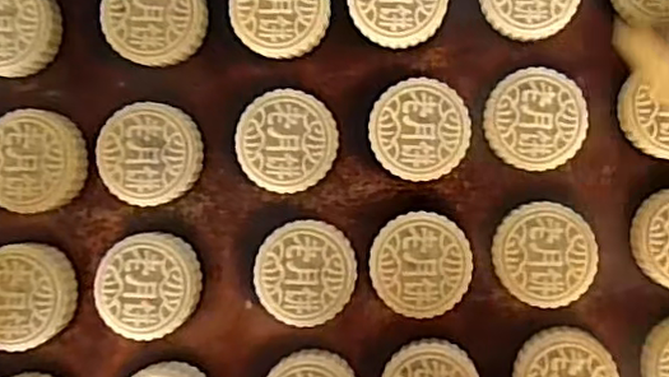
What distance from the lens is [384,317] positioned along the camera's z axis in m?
0.53

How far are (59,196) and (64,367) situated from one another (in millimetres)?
128

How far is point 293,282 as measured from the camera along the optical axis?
511 mm

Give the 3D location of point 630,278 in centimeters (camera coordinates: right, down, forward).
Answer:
(21.5, 6.6, 50.6)

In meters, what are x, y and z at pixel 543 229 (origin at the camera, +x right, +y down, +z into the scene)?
(0.146, 0.029, 0.490)

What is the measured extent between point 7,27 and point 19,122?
0.07m

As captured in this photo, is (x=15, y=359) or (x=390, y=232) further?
(x=15, y=359)

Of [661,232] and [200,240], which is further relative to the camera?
[200,240]

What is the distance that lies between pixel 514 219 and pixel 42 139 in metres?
0.33

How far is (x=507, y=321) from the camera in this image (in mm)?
515

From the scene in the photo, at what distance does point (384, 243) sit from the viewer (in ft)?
1.65

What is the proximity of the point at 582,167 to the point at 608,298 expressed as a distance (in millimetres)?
97

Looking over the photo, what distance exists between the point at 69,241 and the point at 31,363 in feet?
0.30

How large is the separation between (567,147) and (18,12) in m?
0.40

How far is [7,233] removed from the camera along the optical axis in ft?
1.78

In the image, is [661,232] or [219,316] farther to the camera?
[219,316]

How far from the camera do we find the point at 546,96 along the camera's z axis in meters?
0.49

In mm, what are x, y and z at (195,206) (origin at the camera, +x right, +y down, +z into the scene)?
(-100, 12, 542)

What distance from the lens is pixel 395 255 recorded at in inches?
19.78

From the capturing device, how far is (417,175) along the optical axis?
50.1cm

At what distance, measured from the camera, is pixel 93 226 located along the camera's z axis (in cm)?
55.1
